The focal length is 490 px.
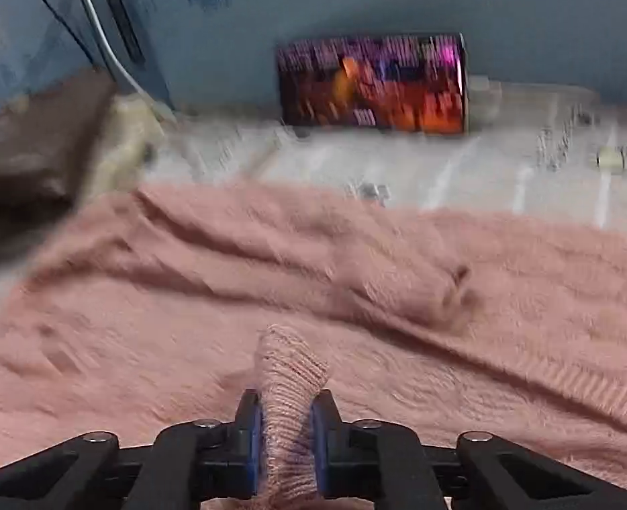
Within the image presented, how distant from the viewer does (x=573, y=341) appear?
190 millimetres

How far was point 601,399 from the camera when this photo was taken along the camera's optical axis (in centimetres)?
16.0

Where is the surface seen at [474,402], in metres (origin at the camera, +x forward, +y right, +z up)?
(0.186, 0.064, -0.057)

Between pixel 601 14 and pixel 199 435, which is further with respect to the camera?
pixel 601 14

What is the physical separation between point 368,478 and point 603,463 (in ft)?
0.372

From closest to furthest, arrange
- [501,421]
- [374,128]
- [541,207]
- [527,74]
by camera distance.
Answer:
[501,421], [541,207], [527,74], [374,128]

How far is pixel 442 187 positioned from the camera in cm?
36.4

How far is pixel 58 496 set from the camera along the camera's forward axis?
0.061 meters

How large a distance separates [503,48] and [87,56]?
428mm

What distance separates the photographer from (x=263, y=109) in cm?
45.3

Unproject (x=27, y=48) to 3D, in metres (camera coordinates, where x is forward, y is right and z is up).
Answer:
(0.536, -0.366, 0.276)

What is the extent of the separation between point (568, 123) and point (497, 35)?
0.094 metres

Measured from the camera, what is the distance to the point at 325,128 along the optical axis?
1.463 ft

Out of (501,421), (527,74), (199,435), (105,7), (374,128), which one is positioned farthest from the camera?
(105,7)

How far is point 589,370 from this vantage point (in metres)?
0.174

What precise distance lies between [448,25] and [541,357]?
0.286 m

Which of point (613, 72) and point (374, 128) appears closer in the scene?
point (613, 72)

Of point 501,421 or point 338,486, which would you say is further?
point 501,421

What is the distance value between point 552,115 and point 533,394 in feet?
0.931

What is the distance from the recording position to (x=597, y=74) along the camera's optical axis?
343 millimetres

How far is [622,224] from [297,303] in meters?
0.202

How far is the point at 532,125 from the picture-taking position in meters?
0.385

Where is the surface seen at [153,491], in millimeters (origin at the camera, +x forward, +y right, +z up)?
(67, -24, -35)
